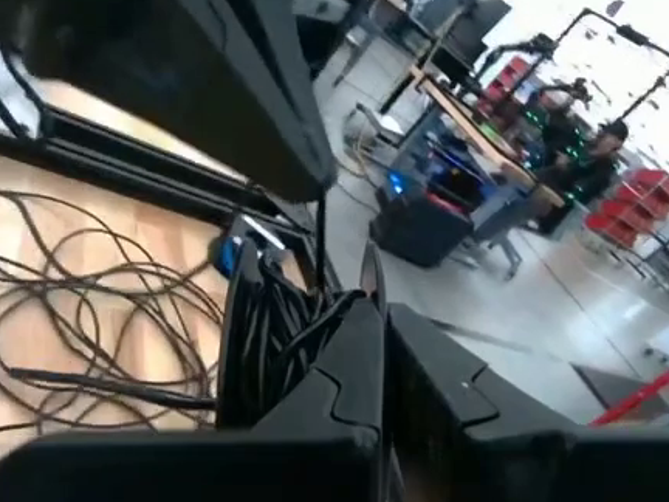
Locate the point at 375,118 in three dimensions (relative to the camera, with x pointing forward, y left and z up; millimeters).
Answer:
(3857, -318, 1029)

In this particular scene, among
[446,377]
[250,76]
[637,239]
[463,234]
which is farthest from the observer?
[637,239]

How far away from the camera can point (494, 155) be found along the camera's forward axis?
9.545 feet

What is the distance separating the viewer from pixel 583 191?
343.0 centimetres

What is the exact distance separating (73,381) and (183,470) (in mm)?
311

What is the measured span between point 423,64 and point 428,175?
960 mm

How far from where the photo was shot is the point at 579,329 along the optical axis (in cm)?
407.0

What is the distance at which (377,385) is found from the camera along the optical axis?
68mm

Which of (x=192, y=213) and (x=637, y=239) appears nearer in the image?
(x=192, y=213)

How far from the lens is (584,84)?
11.867 ft

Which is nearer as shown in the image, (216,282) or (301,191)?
(301,191)

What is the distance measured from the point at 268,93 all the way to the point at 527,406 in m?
0.09

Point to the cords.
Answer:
(70, 296)

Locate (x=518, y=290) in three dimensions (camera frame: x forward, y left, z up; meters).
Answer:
(3.845, -1.406, -0.300)

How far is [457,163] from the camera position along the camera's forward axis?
319.1cm

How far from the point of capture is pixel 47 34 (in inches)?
4.52

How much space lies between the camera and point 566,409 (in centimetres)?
278.7

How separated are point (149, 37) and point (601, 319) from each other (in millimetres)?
5099
